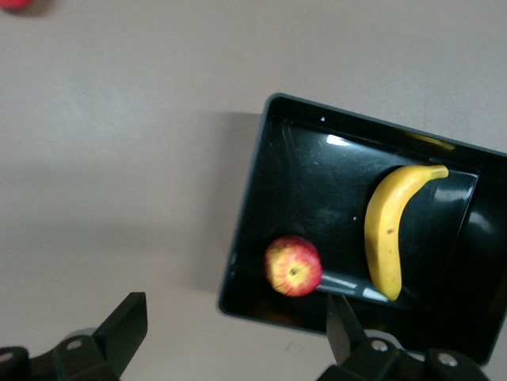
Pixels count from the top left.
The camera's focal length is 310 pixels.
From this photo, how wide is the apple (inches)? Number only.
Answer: 2.7
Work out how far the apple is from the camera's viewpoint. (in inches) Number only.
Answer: 14.2
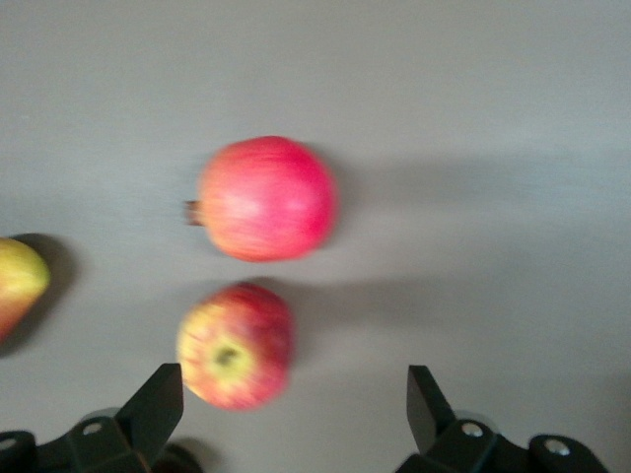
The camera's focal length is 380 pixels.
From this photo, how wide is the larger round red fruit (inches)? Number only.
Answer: 2.9
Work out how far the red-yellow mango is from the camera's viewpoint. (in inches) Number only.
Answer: 9.2
